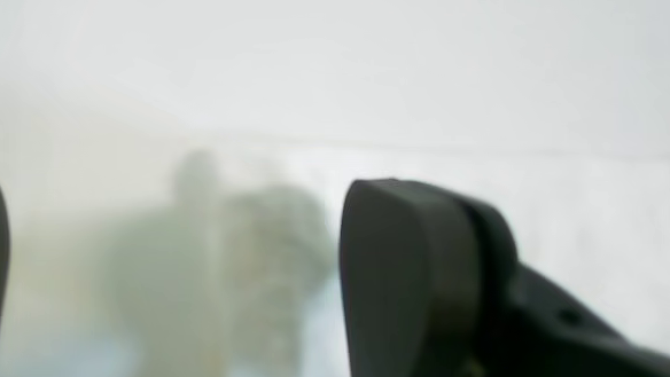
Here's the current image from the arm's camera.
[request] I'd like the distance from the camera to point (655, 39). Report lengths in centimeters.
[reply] In camera coordinates, point (655, 39) has a depth of 16.1 cm.
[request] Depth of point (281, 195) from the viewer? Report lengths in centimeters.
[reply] The range from the camera to point (281, 195) is 12.6 cm.
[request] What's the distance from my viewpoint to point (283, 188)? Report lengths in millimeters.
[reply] The range from the camera to point (283, 188) is 126 mm.
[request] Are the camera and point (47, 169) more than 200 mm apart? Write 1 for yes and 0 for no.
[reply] 0
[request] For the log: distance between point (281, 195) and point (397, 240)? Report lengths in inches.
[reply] Point (281, 195) and point (397, 240) sit about 1.7 in from each other.
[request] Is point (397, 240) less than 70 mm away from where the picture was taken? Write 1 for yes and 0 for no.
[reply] 0
